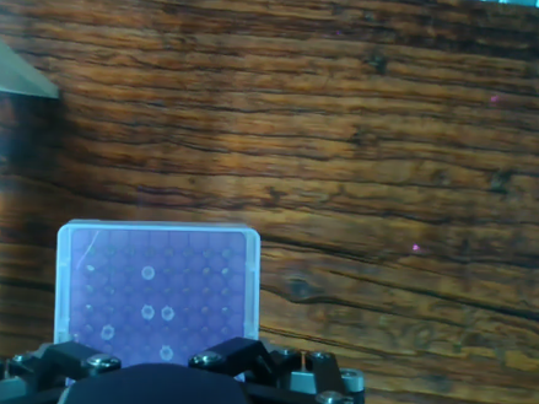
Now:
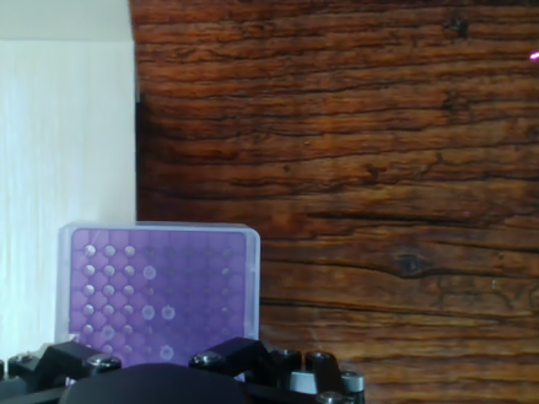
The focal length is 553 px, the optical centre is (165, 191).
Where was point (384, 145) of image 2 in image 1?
[290, 170]
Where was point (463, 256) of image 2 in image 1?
[354, 287]
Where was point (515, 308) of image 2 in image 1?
[399, 346]
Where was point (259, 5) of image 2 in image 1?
[183, 18]
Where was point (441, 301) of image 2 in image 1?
[327, 329]
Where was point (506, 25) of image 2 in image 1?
[425, 67]
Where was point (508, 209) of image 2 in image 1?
[404, 248]
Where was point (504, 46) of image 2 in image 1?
[419, 87]
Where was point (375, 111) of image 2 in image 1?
[284, 136]
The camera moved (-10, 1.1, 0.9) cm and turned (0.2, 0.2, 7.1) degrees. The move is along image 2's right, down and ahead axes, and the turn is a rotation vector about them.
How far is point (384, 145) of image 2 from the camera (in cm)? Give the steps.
Same point in image 1: (290, 170)
Lens distortion: small
Corrected for the turn = (290, 170) rotated by (-0.2, -0.2, -7.1) degrees = (285, 157)
Shift in x = 285 − 384 = -99 px
Pixels from centre = 285 − 165 = 120 px
Depth = (focal length × move right − pixels from centre × move ahead) / shift = (553 × (-10) − 120 × 0.9) / (-99) = (-5530 − 108) / (-99) = -5638 / (-99) = 56.9 cm
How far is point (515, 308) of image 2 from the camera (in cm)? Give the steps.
Same point in image 1: (399, 346)
Lens distortion: small
Corrected for the turn = (399, 346) rotated by (-0.2, -0.2, -7.1) degrees = (414, 318)
Shift in x = 414 − 515 = -101 px
Pixels from centre = 414 − 165 = 249 px
Depth = (focal length × move right − pixels from centre × move ahead) / shift = (553 × (-10) − 249 × 0.9) / (-101) = (-5530 − 224.1) / (-101) = -5754.1 / (-101) = 57.0 cm
